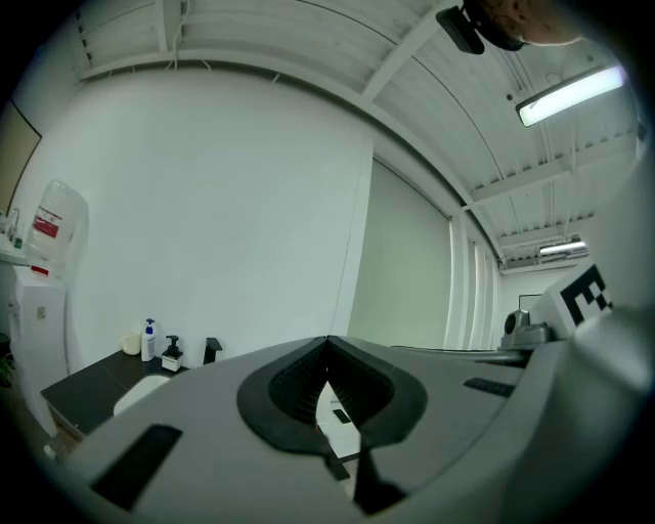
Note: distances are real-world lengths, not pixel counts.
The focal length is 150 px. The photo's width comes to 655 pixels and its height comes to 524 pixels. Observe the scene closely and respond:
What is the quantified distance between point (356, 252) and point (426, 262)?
0.993 metres

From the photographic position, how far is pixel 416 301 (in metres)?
1.233

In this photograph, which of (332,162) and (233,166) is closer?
(233,166)

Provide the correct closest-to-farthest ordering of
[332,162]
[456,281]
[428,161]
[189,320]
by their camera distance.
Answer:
[189,320]
[332,162]
[428,161]
[456,281]

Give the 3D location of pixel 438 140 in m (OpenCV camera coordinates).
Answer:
(1.166, -1.261, 1.149)

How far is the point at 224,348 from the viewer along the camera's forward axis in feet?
1.734

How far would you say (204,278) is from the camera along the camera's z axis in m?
0.536

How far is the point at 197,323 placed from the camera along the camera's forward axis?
498mm

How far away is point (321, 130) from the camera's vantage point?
89.1cm

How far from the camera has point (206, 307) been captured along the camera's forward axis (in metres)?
0.525

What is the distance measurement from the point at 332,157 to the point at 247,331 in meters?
1.081

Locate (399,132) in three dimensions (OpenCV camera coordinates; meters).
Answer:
(0.671, -1.188, 1.095)

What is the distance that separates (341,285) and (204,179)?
0.856 meters

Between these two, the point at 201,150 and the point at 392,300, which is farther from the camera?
the point at 392,300

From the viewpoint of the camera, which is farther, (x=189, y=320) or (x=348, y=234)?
(x=348, y=234)

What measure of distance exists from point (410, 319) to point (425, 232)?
913mm

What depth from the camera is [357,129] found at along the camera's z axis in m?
1.054

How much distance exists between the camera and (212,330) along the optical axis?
1.709ft

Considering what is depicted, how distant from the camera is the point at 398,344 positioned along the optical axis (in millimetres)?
1088

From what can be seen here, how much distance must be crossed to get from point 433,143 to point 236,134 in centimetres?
179.0

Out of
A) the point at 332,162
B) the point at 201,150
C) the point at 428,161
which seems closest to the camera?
the point at 201,150

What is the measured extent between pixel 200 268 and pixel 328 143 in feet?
3.420

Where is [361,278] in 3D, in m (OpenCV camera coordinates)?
(0.234, 0.118, 1.008)
